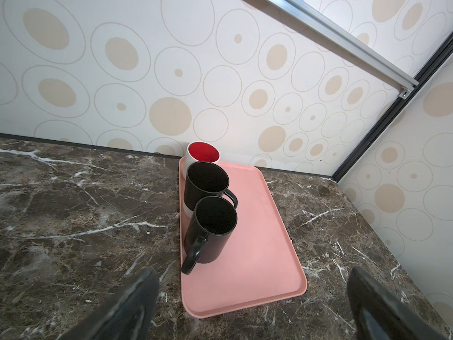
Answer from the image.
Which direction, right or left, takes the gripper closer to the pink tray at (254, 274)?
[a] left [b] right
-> b
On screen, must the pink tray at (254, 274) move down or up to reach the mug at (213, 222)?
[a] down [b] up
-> b
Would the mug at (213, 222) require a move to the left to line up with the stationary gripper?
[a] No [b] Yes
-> a
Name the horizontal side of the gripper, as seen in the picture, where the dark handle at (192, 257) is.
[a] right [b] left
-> b
